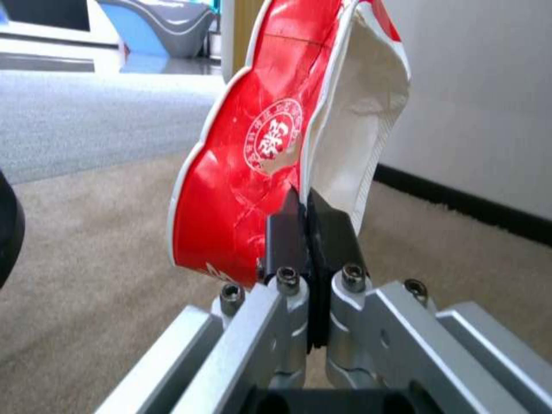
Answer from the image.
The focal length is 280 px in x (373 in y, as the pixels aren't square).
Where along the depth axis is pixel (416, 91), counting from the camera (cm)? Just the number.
75.2

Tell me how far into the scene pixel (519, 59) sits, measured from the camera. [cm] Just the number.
61.6

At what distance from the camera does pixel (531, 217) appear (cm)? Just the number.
64.3

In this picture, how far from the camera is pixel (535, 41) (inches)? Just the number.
23.5

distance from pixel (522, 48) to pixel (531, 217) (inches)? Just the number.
11.3

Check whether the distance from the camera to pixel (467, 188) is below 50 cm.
nope

